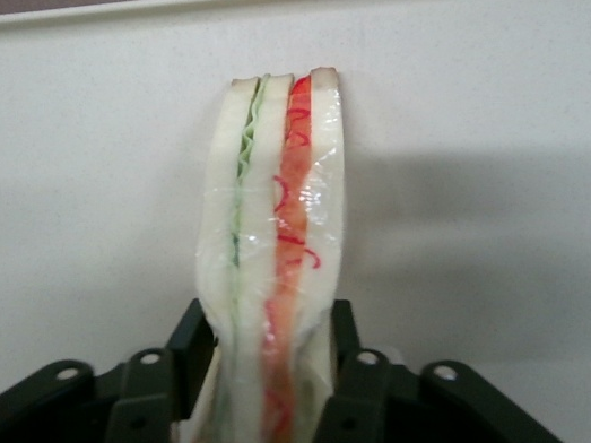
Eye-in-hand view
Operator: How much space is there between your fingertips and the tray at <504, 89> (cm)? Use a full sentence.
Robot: The tray at <504, 89> sits 13.5 cm from the gripper's fingertips.
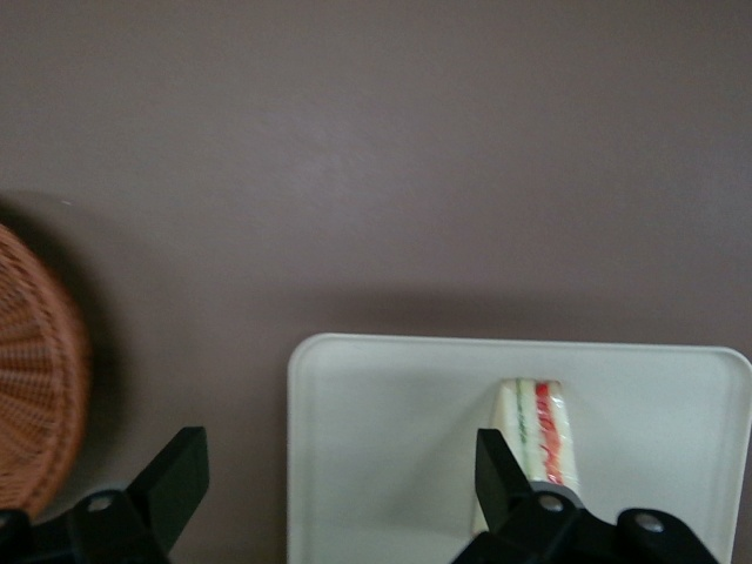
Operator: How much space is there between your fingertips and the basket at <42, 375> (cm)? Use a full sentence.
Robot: The basket at <42, 375> sits 32.7 cm from the gripper's fingertips.
